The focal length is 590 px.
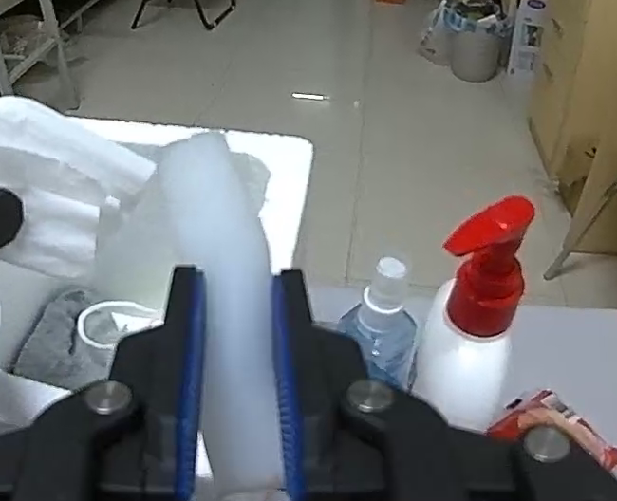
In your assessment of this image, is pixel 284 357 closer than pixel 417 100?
Yes

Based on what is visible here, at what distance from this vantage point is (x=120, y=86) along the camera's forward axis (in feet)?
7.078

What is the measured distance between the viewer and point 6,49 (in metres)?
1.866

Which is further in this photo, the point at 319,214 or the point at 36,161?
the point at 319,214

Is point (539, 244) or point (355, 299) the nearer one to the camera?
point (355, 299)

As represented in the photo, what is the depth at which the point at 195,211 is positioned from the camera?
140mm

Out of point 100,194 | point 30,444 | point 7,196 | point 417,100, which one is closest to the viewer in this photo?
point 30,444

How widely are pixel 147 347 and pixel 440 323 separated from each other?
152 millimetres

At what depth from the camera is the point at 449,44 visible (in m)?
2.271

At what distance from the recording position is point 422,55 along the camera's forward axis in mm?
2478

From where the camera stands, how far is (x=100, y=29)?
259.0cm

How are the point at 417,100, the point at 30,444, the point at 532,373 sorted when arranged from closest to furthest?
1. the point at 30,444
2. the point at 532,373
3. the point at 417,100

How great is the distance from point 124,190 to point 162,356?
0.377 feet

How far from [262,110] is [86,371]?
1.845 meters

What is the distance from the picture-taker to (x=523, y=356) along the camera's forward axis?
384 mm

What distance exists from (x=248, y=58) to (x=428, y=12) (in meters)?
1.116

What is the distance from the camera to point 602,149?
4.274 feet

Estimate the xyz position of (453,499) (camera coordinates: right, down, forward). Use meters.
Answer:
(0.018, 0.031, 0.065)

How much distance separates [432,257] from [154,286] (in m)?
1.284

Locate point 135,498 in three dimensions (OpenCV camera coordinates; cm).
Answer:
(-2.2, 3.4, 7.1)

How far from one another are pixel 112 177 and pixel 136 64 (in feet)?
7.763

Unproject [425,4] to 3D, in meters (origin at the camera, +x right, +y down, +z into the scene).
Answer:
(0.682, -1.334, 2.986)

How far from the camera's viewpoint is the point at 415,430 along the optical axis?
78mm
